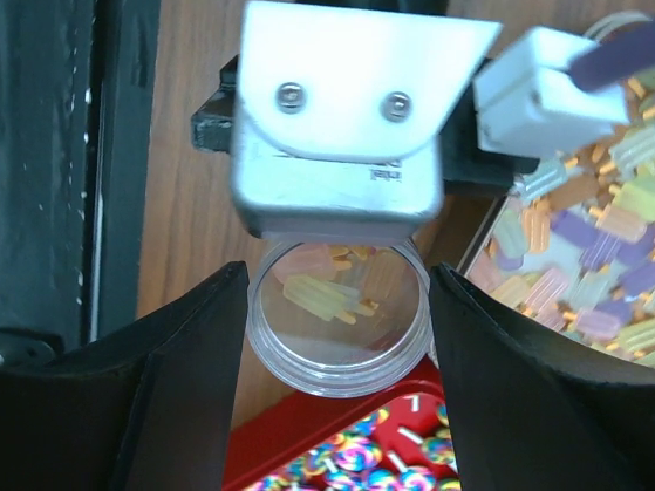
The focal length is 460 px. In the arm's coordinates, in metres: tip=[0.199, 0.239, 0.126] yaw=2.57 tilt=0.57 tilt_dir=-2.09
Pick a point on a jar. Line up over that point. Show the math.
Jar: pixel (340, 329)
Where the gripper would land: (347, 186)
Gap right in the picture ≈ 0.000 m
Gap up in the picture ≈ -0.038 m
Picture right, in the arm's axes = (cos(yaw), sin(yaw)) = (cos(2.57), sin(2.57)) = (-0.841, 0.541)
Picture up, in the arm's axes = (-sin(yaw), cos(yaw)) = (-0.541, -0.841)
Move = gap right * picture right + gap up * picture up = 0.000 * (-0.841, 0.541) + (-0.038) * (-0.541, -0.841) = (0.021, 0.032) m
New position = tip + move = (0.199, 0.239) + (0.021, 0.032) = (0.220, 0.271) m
Distance to move = sqrt(0.021^2 + 0.032^2) = 0.038 m
Lined up already (within 0.02 m)? 0.038 >= 0.02, so no
